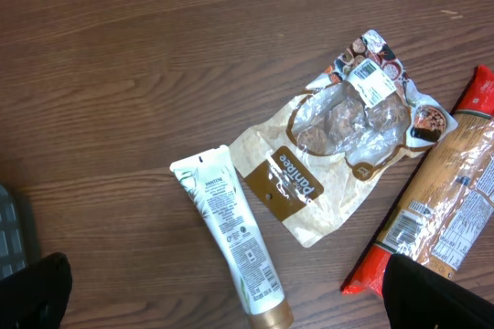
Would a person facing the camera see the packet at x=314, y=156 to the left of the tube?
Answer:
Yes
Which way would a fan aimed from the tube at the packet at x=314, y=156 push the air, left or right as seen by the camera?
Answer:
Right
